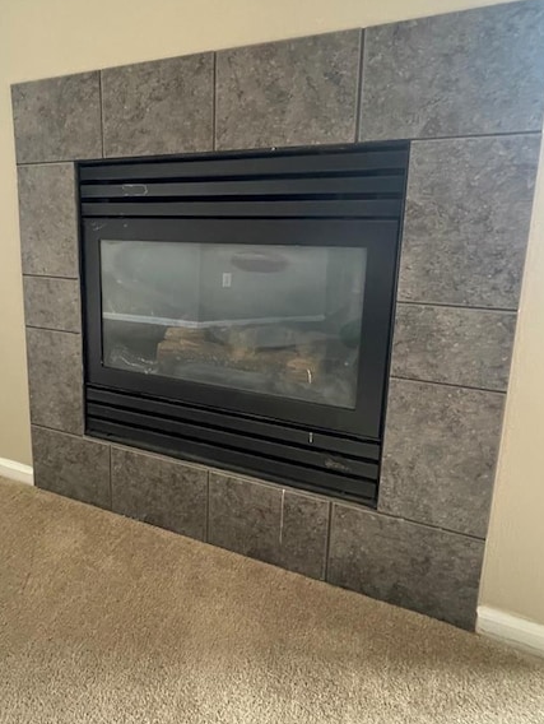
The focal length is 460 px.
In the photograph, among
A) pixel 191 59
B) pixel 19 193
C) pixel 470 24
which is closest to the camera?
pixel 470 24

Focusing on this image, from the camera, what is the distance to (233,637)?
42.8 inches

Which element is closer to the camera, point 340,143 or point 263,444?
point 340,143

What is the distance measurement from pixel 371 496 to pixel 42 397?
108cm

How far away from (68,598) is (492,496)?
101 cm

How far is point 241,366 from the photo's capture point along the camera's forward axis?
1335 mm

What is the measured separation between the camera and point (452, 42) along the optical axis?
894mm

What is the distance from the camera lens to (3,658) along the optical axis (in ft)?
3.21

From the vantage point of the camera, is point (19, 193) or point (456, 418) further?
point (19, 193)

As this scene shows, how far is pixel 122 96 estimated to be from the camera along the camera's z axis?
115 centimetres

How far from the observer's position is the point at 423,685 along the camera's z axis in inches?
41.0

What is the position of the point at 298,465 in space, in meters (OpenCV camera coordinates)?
(0.06, 0.27, 1.27)

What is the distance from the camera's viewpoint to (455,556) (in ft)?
3.78

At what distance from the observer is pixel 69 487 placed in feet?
5.06

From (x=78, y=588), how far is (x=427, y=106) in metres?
1.37

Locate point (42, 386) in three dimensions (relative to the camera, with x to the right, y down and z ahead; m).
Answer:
(-0.77, 0.08, 1.49)

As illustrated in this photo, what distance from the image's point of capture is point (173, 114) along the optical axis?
1116 mm

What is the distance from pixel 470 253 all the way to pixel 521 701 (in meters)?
0.89

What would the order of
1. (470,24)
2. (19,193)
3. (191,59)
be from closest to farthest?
(470,24)
(191,59)
(19,193)

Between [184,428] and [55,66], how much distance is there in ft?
3.68

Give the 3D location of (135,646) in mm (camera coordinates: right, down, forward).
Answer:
(-300, 604, 1038)

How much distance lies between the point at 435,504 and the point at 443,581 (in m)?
0.19
